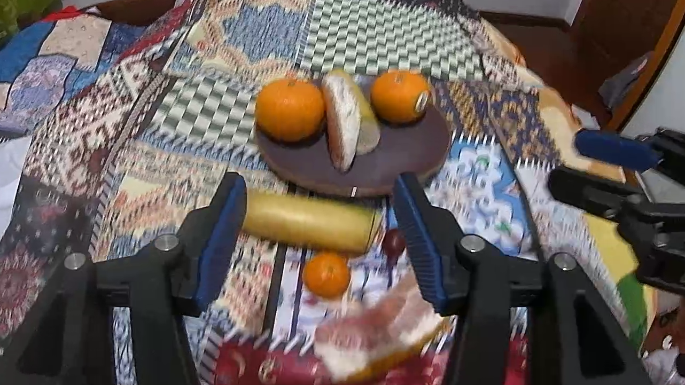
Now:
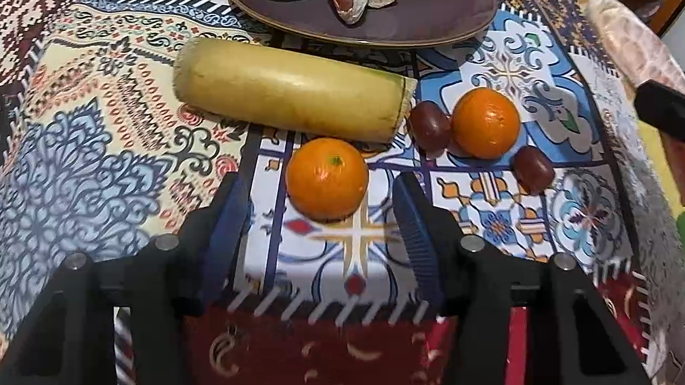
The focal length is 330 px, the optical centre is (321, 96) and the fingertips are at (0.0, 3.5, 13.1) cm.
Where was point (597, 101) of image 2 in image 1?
[532, 205]
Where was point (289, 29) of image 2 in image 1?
[301, 180]
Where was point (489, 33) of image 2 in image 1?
[445, 164]
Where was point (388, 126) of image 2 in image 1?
[363, 246]
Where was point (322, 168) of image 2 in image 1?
[323, 272]
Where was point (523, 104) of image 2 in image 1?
[465, 218]
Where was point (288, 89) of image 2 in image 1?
[303, 226]
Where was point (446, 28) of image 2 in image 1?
[409, 170]
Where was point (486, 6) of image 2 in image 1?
[442, 148]
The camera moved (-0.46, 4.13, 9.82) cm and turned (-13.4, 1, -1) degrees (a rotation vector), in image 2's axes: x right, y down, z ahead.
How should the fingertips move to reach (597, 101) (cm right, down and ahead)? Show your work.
Same point in image 1: (532, 205)
Lens distortion: too large to triangulate
Estimated depth ≈ 17.4 cm
Right of the camera ≈ 19.7 cm
Down from the camera ≈ 0.4 cm
From the fingertips = (right, down, depth) - fingertips = (19.7, 0.4, 17.4) - (0.0, 3.5, 13.1) = (19.7, -3.1, 4.3) cm
Between the fingers? no
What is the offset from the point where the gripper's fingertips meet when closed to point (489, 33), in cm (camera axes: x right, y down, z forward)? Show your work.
Same point in image 1: (445, 164)
Lens distortion: too large to triangulate
Estimated depth ≈ 20.5 cm
Right of the camera ≈ 11.7 cm
Down from the camera ≈ -4.3 cm
From the fingertips = (right, down, depth) - fingertips = (11.7, -4.3, 20.5) - (0.0, 3.5, 13.1) = (11.7, -7.8, 7.4) cm
Between the fingers? no
